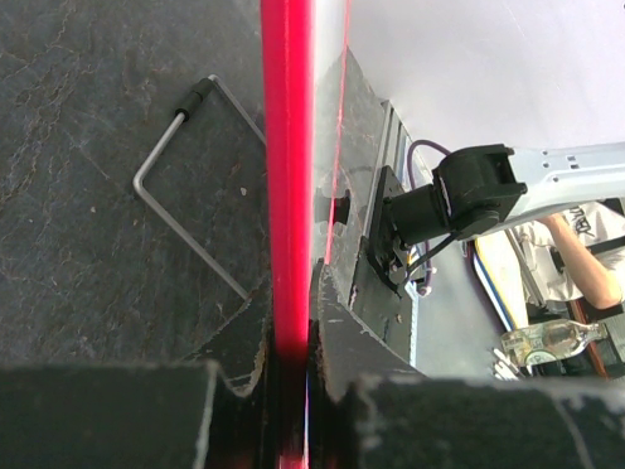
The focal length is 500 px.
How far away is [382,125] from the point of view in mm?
740

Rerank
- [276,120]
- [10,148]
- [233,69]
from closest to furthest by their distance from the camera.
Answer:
1. [276,120]
2. [10,148]
3. [233,69]

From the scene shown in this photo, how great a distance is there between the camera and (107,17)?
29.6cm

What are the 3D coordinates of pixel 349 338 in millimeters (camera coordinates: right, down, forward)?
(7, 19, 91)

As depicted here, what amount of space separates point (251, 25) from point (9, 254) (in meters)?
0.343

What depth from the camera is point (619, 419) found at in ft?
0.106

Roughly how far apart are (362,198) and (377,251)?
0.069 metres

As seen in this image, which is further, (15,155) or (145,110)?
(145,110)

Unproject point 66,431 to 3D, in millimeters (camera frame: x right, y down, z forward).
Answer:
(-16, 13, 32)

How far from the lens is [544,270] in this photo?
1.540 m

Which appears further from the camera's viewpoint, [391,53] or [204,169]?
[391,53]

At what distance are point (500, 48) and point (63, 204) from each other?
0.716 meters

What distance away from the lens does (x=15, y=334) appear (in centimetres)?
19.3

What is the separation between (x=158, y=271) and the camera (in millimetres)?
268

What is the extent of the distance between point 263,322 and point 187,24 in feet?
1.096

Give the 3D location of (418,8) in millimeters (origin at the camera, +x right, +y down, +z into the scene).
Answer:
(162, -344, 736)

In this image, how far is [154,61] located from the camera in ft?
1.054

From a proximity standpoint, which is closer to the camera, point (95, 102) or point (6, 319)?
point (6, 319)

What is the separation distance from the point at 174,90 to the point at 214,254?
0.117 metres

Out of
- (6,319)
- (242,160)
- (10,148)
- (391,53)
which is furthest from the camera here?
(391,53)

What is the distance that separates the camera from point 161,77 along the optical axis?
1.058 ft

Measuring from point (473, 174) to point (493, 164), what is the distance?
0.97 inches

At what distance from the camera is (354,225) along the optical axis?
52.2cm
